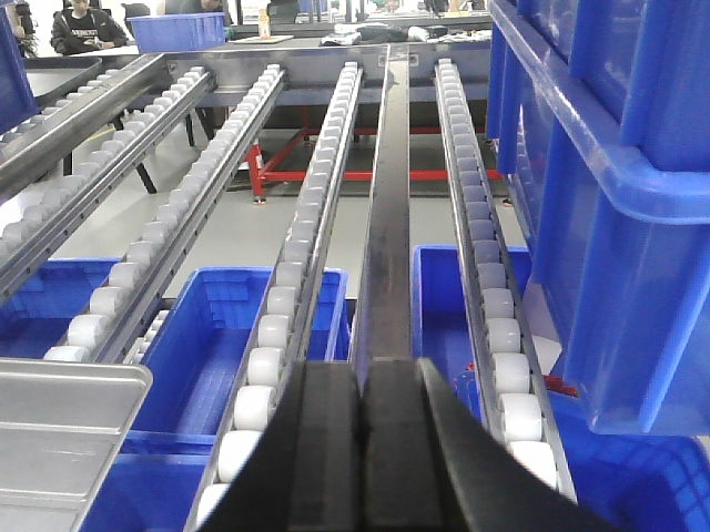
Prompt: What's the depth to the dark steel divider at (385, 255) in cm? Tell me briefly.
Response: It's about 47.6cm away.

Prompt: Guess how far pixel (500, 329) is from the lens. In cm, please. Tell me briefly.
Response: 40.2cm.

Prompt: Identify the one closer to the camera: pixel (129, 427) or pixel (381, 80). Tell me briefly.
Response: Closer: pixel (129, 427)

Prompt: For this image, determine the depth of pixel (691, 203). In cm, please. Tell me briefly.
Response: About 21.4cm from the camera.

